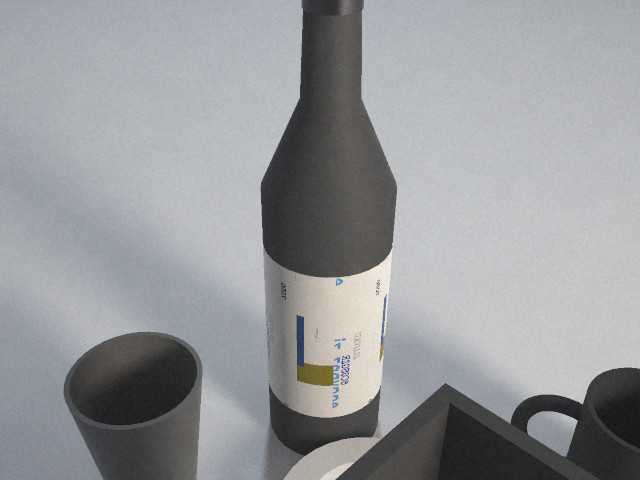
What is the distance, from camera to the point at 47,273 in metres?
0.629

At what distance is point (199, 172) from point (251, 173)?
5.8 centimetres

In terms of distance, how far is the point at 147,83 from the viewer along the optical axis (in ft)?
3.298

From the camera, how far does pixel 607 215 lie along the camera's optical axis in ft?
2.366

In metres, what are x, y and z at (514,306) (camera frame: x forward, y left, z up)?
(0.598, -0.166, -0.057)

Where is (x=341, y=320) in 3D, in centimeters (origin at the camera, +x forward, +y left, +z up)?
(39.8, -1.2, -4.6)

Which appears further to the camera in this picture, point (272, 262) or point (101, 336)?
point (101, 336)

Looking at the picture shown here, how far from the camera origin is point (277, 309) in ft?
1.345

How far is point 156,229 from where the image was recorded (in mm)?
691

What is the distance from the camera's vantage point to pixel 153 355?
432 millimetres

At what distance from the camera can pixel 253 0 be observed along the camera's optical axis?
136.5cm

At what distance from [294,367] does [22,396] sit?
0.717ft

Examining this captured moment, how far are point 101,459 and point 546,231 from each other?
479mm

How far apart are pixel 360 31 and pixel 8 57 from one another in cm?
92.0

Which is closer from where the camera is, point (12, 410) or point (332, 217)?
point (332, 217)

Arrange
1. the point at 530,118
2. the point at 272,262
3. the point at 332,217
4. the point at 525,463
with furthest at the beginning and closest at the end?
the point at 530,118
the point at 272,262
the point at 332,217
the point at 525,463

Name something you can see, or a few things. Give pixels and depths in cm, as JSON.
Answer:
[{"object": "mug", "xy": [590, 432], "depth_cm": 39.2}]

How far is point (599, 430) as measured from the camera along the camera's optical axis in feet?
1.256
